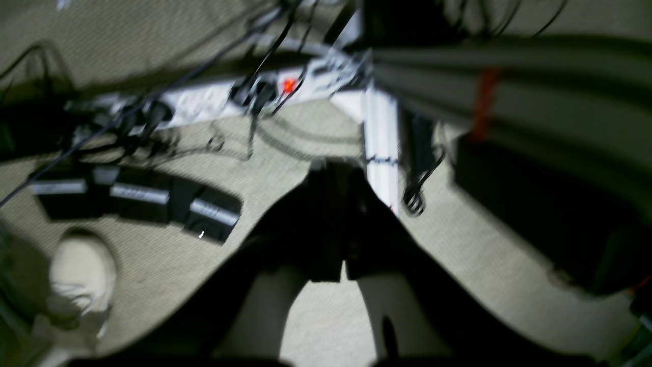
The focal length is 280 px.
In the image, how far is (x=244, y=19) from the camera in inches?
17.15

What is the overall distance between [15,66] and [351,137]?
57.2 centimetres

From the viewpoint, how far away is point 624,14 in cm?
53.1

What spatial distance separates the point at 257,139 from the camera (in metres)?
0.565

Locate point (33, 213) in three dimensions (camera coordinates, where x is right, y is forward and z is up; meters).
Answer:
(-0.575, 0.523, -0.053)

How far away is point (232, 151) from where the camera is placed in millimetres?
573

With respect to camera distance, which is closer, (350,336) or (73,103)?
(73,103)

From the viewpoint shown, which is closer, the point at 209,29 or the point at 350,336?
the point at 209,29

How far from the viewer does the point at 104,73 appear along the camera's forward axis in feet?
1.472

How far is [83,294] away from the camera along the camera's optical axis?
0.598m

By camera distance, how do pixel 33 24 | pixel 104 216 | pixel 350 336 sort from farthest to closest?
pixel 350 336, pixel 104 216, pixel 33 24

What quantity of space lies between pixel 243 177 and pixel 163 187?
0.525ft

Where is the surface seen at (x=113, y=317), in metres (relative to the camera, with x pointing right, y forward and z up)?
(-0.573, 0.719, -0.346)

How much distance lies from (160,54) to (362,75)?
13.10 inches

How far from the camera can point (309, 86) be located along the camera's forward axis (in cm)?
48.6

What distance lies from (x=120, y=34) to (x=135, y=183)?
26.8 centimetres

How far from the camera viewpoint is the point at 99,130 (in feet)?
1.519

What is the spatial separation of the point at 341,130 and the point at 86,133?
0.447 metres

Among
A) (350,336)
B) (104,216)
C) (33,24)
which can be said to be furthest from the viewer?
(350,336)

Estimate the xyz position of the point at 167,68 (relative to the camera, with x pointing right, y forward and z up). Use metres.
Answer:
(-0.271, 0.456, 0.195)

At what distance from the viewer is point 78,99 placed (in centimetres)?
46.0

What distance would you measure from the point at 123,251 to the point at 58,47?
0.433 m

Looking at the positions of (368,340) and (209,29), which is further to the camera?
(368,340)
